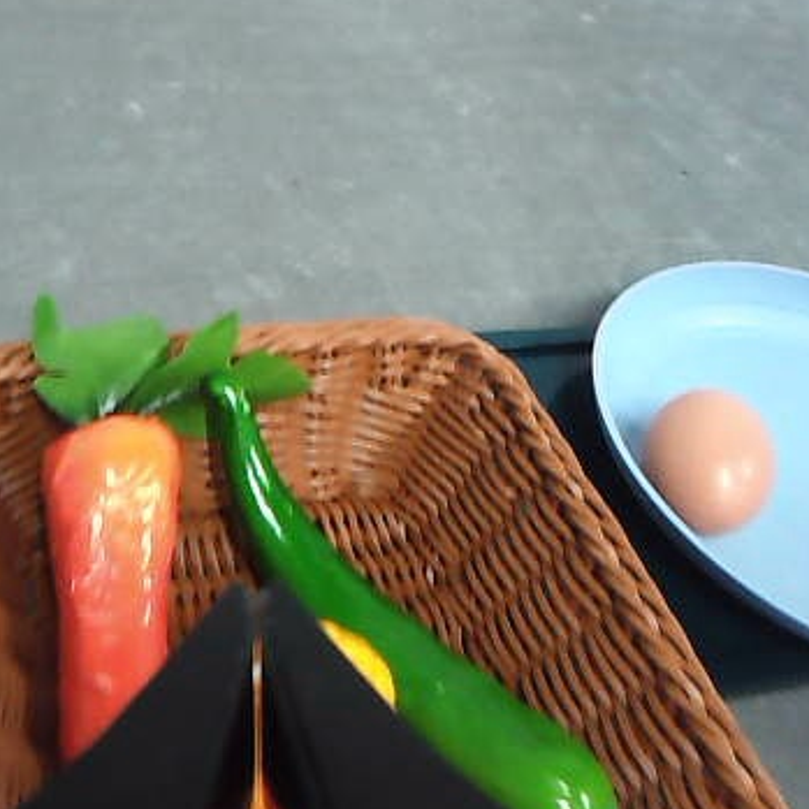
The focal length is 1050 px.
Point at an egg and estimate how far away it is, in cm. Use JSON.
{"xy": [708, 450], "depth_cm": 37.9}
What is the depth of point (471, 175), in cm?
54.7
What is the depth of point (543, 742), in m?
0.280
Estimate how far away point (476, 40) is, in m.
0.650
